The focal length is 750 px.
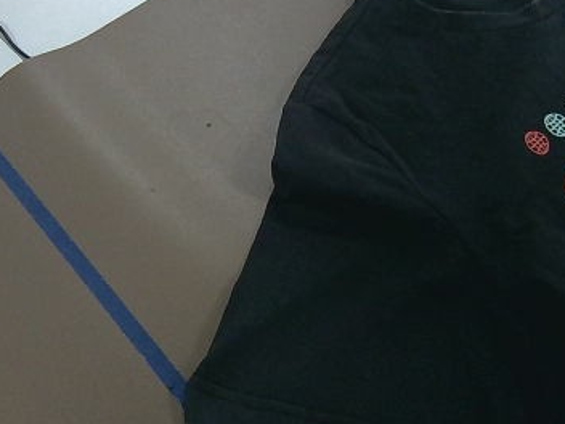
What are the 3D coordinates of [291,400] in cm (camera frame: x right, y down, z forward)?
(0.5, 10.1, 40.8)

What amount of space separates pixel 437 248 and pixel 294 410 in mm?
129

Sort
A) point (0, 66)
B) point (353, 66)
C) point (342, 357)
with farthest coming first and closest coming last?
1. point (0, 66)
2. point (353, 66)
3. point (342, 357)

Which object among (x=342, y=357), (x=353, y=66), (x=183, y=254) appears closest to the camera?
(x=342, y=357)

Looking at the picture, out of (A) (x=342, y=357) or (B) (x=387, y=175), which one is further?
(B) (x=387, y=175)

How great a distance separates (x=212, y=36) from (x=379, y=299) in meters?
0.224

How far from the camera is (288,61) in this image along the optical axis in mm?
520

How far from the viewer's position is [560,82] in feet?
1.686

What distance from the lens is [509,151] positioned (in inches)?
19.13

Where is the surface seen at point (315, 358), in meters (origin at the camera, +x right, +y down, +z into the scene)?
(0.018, 0.081, 0.419)

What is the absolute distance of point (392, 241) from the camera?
0.452m

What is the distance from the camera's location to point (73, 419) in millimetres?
402

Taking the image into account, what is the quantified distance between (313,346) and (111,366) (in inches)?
4.42

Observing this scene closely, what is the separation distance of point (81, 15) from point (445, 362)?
452 mm

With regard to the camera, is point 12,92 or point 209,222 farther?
point 12,92

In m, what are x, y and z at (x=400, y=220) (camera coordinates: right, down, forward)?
(0.071, 0.005, 0.457)

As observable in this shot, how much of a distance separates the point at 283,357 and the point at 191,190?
0.397 feet

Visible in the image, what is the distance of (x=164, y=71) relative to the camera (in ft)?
1.677

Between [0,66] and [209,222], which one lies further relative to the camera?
[0,66]

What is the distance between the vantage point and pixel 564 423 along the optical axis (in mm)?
407

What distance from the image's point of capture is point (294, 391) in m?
0.410

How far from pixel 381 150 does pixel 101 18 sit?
0.325m

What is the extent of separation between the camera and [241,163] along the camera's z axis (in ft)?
1.578
